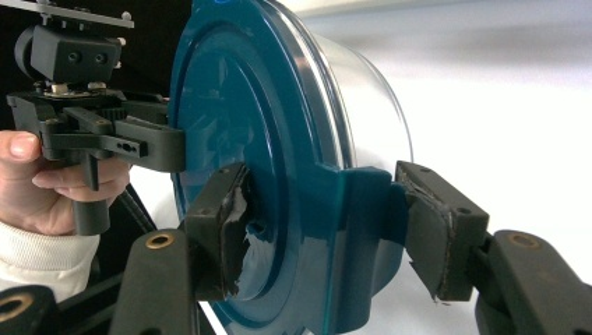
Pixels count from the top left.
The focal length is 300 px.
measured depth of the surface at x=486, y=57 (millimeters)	179
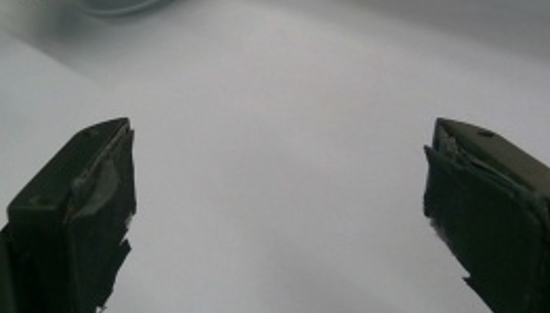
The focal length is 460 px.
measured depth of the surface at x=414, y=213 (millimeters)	180
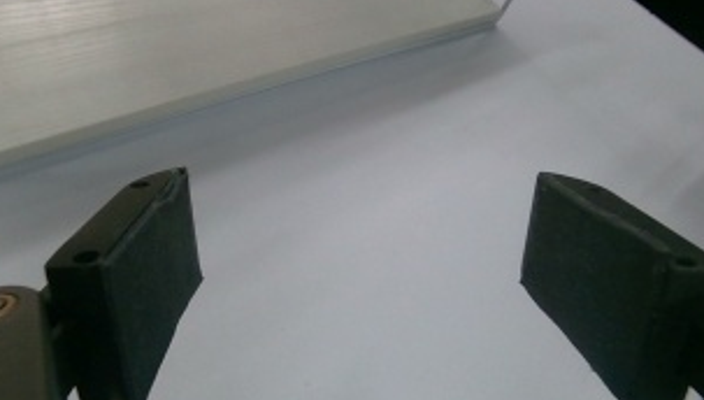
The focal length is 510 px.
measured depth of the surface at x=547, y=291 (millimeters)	103
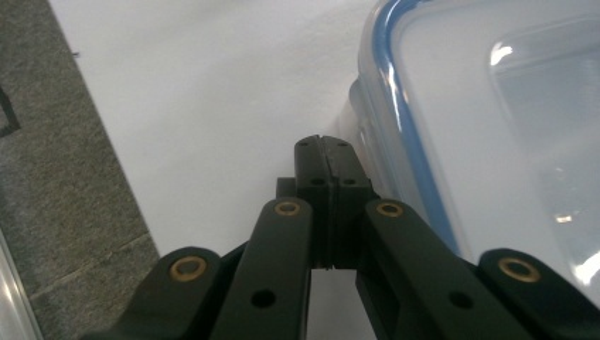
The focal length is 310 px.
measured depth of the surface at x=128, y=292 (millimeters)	729
